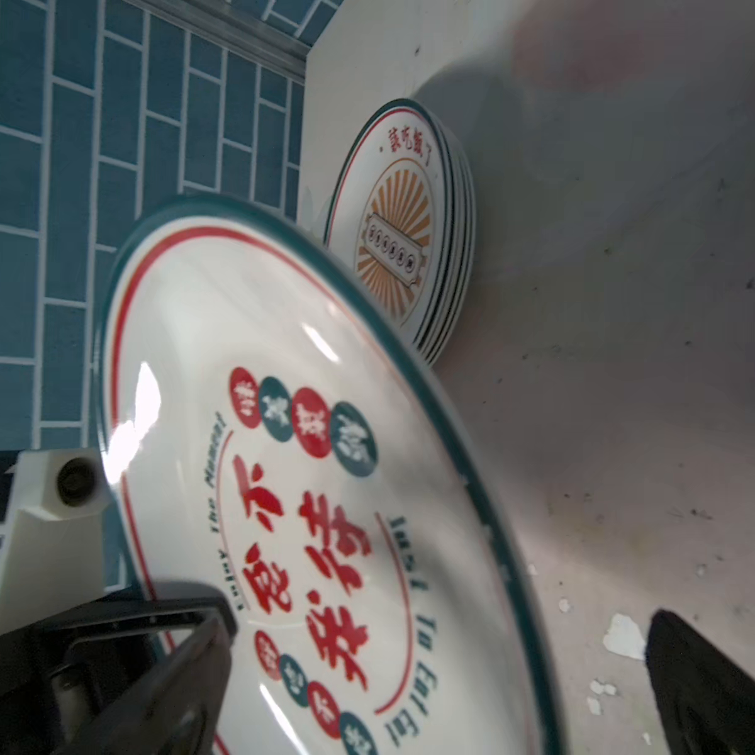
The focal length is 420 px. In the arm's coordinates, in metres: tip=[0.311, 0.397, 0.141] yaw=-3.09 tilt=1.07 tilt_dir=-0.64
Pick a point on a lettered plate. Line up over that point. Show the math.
Lettered plate: at (294, 480)
Spot straight below the gripper: (441, 634)
Error right in the image: about -0.045 m
Error up in the image: about 0.030 m
Image right, in the arm's axes = (cos(yaw), sin(yaw)) = (cos(-3.09), sin(-3.09)) = (-0.999, -0.052)
Image up, in the arm's axes = (-sin(yaw), cos(yaw)) = (0.052, -0.999)
Move = error right * image right + error up * image up = -0.045 * (-0.999, -0.052) + 0.030 * (0.052, -0.999) = (0.047, -0.028) m
New position = tip + move = (0.311, 0.397) + (0.047, -0.028) = (0.358, 0.369) m
Length of the move = sqrt(0.047^2 + (-0.028)^2) = 0.055 m
Lined up before the move (within 0.02 m)? 0.055 >= 0.02, so no
